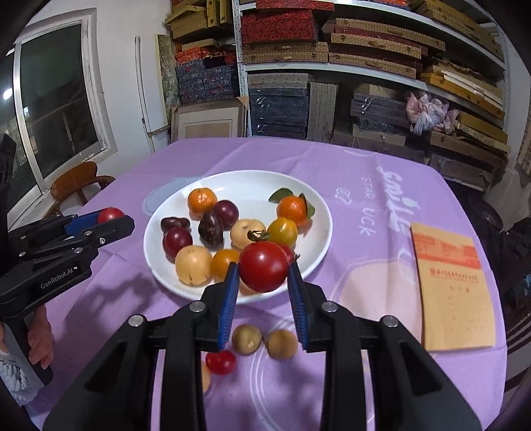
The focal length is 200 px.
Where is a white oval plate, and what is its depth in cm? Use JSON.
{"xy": [249, 189], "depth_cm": 35.5}
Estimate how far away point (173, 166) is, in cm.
51.6
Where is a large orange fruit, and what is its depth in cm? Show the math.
Location: (201, 199)
Edges: (189, 208), (213, 192)
Apparent span = √((213 − 189)² + (208 − 192)²) = 29 px
True span ≈ 4.4 cm
Distance = focal length × true span ÷ apparent span = 200 × 4.4 ÷ 29 = 30.3 cm
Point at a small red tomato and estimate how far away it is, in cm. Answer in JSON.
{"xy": [111, 213], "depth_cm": 15.1}
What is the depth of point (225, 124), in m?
1.244
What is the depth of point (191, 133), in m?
1.354
